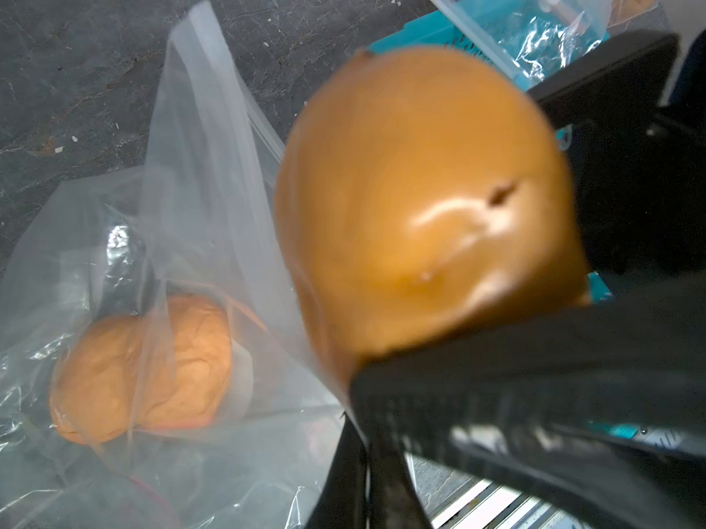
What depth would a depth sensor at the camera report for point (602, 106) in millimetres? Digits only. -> 70
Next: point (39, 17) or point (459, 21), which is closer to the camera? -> point (459, 21)
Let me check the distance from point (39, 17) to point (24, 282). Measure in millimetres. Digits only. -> 217
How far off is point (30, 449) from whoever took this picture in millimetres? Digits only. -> 244
